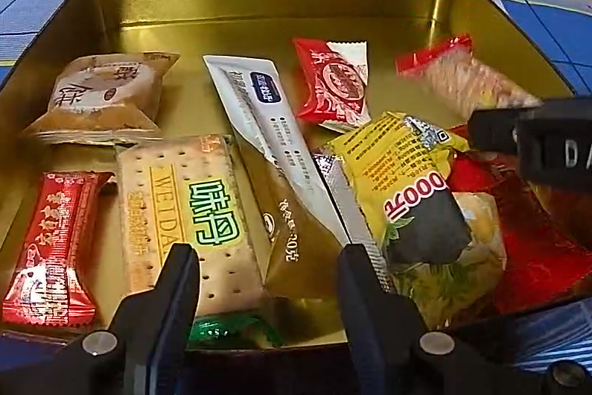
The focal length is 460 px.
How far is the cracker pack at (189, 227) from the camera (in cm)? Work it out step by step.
Actual size ≈ 5.0 cm
Endpoints: (121, 240), (250, 216)
Size in the image = √((250 - 121)² + (240 - 216)²) = 131 px
Depth = focal length × actual size / size in the image = 460 × 5.0 / 131 = 17.6 cm
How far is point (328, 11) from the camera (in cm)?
33.7
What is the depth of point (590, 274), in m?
0.152
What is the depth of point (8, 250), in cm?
17.7
